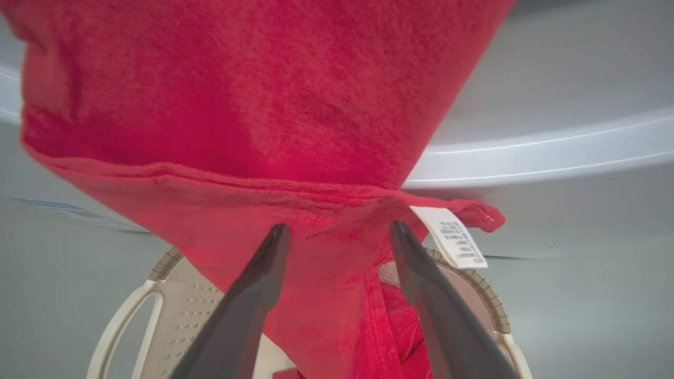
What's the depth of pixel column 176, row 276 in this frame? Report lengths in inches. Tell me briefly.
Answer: It's 8.7 inches away.
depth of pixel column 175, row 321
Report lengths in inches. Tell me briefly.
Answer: I'd estimate 9.1 inches.
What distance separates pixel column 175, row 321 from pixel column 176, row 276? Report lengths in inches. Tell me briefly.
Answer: ~1.8 inches
